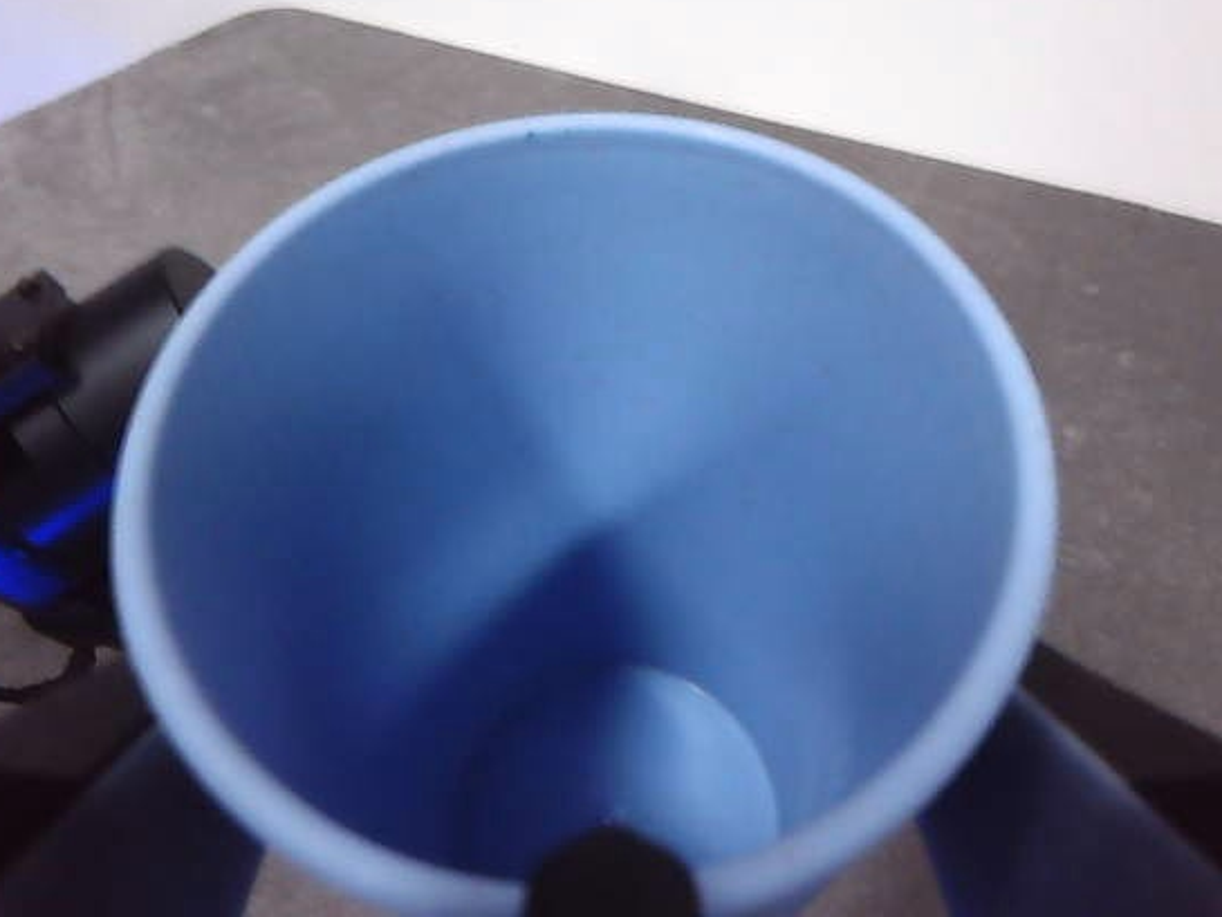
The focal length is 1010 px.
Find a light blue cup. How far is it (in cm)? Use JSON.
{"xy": [579, 512], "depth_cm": 14.2}
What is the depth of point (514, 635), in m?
0.149
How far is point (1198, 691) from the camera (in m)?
0.448
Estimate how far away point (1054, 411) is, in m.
0.584
